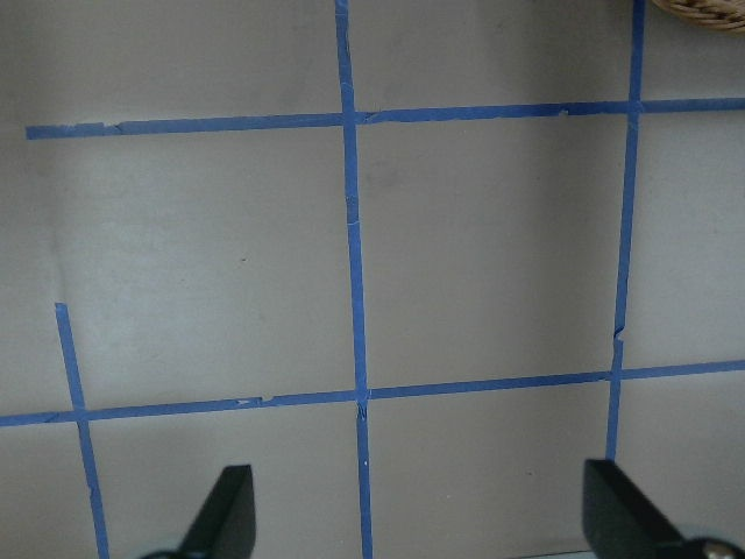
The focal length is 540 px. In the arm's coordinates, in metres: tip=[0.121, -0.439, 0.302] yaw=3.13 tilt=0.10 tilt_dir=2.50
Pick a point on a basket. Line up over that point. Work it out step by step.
Basket: pixel (715, 20)
Spot straight below the gripper: (361, 290)
Gap right in the picture: about 0.240 m
Gap up in the picture: about 0.193 m
Picture right, in the arm's axes = (cos(yaw), sin(yaw)) = (cos(3.13), sin(3.13)) = (-1.000, 0.012)
Picture up, in the arm's axes = (-sin(yaw), cos(yaw)) = (-0.012, -1.000)
Move = gap right * picture right + gap up * picture up = 0.240 * (-1.000, 0.012) + 0.193 * (-0.012, -1.000) = (-0.242, -0.190) m
New position = tip + move = (0.121, -0.439) + (-0.242, -0.190) = (-0.121, -0.629) m
Distance to move = sqrt((-0.242)^2 + (-0.190)^2) = 0.308 m
Already lined up (within 0.02 m)? 0.308 >= 0.02, so no
